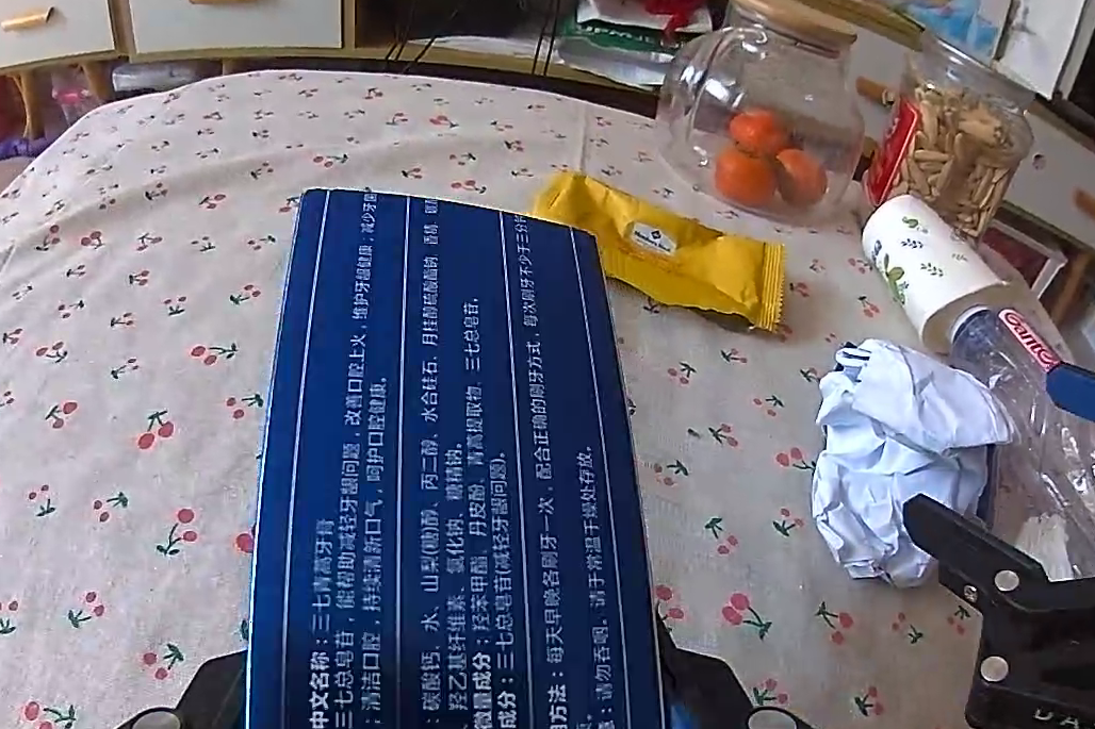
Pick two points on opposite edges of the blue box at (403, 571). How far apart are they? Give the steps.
Physical size: about 5.7 cm
Endpoints: (253, 575), (645, 565)
Size in pixels = sqrt((645 - 253)^2 + (575 - 565)^2) = 392 px
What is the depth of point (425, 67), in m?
0.864
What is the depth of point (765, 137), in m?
0.327
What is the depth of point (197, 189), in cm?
32.3
